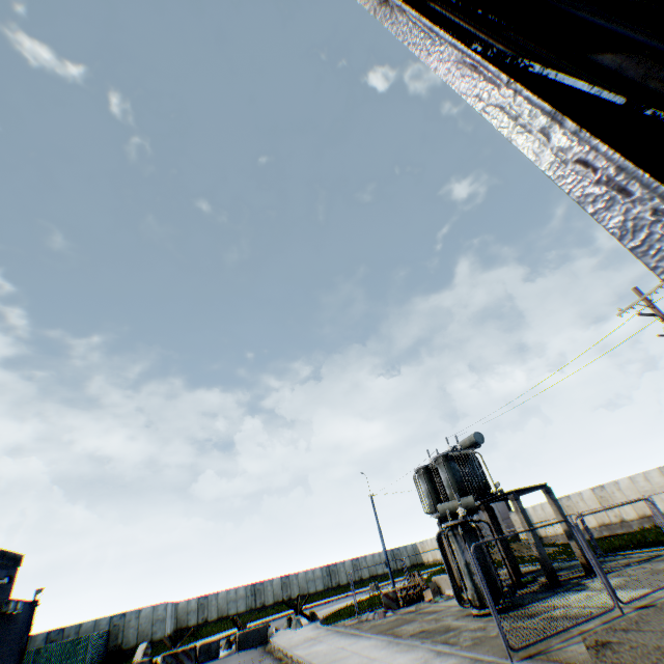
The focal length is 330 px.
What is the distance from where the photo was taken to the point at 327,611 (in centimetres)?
2522

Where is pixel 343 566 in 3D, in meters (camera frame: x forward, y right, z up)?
(50.38, 1.81, -35.66)

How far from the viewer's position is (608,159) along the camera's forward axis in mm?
1390

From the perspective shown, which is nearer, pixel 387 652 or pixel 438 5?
pixel 438 5

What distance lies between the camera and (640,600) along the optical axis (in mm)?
9055

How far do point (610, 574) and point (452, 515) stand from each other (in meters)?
5.98

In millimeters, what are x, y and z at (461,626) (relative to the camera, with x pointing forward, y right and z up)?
(11148, 4337, -9877)

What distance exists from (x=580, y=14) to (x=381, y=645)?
17.6 meters

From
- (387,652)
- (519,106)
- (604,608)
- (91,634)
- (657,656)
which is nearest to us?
(519,106)

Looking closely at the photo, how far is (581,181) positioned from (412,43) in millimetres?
2184

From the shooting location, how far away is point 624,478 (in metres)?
27.7

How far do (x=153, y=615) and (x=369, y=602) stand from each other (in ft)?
81.3

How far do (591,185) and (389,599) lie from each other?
2317cm

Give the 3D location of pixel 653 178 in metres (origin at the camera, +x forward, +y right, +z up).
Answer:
(1.25, 1.21, 0.58)

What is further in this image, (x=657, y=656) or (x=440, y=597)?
(x=440, y=597)

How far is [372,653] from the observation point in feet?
34.8

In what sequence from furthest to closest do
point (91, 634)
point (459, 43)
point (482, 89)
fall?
point (91, 634) > point (459, 43) > point (482, 89)

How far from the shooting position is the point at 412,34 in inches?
109

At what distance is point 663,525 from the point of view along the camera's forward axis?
14.9 meters

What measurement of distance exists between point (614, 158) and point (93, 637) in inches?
1650

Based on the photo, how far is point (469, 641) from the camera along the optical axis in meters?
9.27

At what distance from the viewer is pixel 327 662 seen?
10.9m
